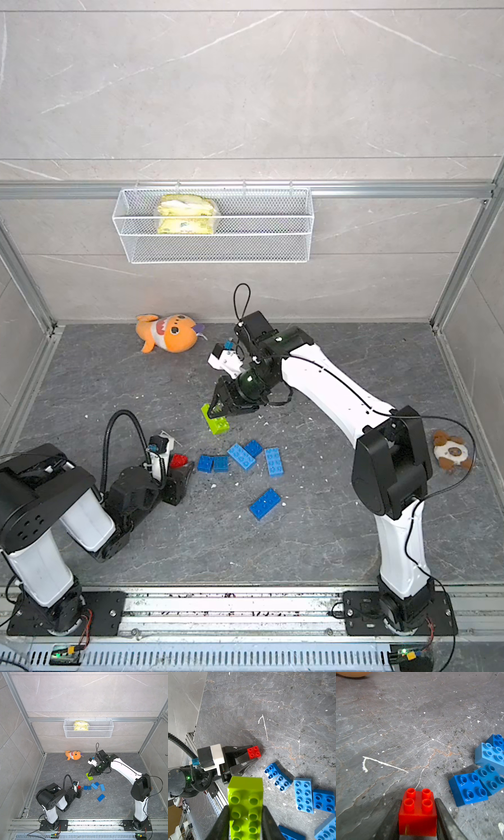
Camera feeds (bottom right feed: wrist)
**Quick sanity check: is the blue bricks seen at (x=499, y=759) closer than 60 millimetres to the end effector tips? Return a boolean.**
false

